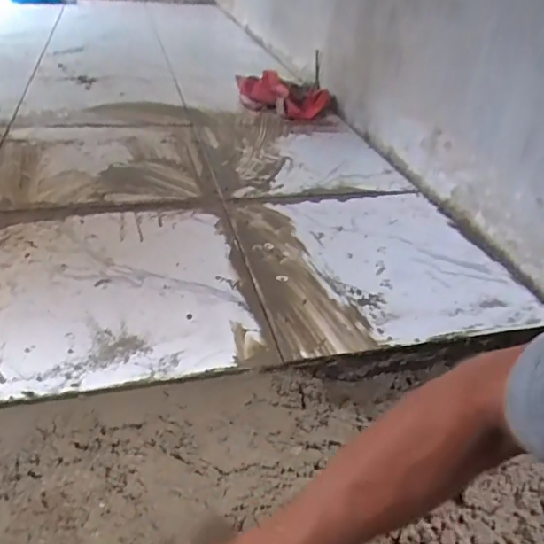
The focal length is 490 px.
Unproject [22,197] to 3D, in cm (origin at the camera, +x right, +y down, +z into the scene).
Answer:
(-53.9, -16.2, 106.5)

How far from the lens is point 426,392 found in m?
0.373

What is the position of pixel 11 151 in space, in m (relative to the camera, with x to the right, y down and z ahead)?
(-0.633, -0.291, 1.195)

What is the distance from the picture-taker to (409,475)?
0.345 m

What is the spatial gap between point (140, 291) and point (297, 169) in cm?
62.9

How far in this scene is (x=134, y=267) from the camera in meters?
0.864

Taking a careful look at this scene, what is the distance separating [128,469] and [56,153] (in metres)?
0.915

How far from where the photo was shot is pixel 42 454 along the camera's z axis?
57.1 cm

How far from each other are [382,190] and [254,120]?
1.689ft

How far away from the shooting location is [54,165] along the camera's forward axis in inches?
45.87

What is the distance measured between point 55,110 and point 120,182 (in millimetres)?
502

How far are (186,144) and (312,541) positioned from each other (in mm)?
1126

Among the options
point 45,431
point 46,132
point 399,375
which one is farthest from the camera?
point 46,132

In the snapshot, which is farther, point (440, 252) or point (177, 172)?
point (177, 172)

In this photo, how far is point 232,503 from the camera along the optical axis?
544 mm

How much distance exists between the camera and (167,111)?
1457 millimetres

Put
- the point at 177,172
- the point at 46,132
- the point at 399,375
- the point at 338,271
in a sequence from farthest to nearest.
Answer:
1. the point at 46,132
2. the point at 177,172
3. the point at 338,271
4. the point at 399,375

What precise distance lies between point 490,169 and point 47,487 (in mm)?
931

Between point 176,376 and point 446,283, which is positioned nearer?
point 176,376

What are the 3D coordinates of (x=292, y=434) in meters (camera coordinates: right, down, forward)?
(0.026, 0.205, 0.622)

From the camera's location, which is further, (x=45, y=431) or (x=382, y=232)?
(x=382, y=232)

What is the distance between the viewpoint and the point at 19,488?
534mm

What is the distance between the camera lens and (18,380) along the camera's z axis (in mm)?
640
